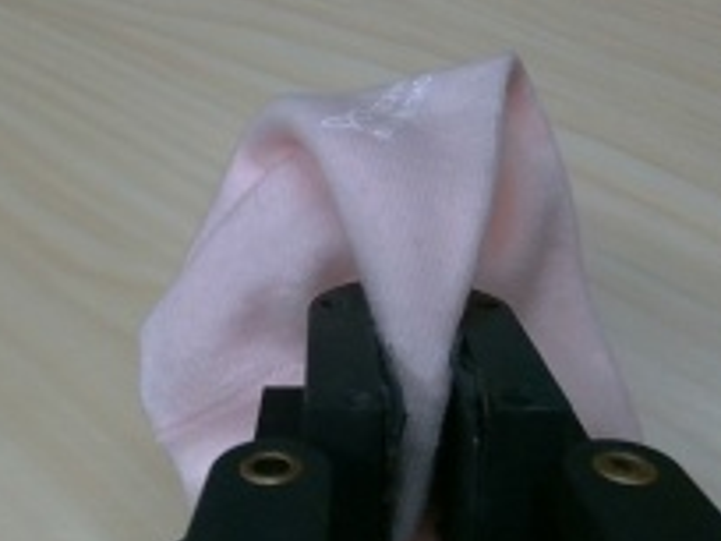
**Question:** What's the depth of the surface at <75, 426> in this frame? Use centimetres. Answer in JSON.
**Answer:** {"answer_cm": 19.2}

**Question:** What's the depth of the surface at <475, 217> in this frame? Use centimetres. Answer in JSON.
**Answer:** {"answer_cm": 9.7}

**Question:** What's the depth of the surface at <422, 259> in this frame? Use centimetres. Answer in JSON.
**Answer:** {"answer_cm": 9.4}

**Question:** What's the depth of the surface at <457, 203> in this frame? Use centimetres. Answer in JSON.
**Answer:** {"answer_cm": 9.7}

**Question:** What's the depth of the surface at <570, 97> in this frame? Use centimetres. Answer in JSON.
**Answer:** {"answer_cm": 21.7}

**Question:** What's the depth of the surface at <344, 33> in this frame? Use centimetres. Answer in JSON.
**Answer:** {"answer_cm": 24.5}

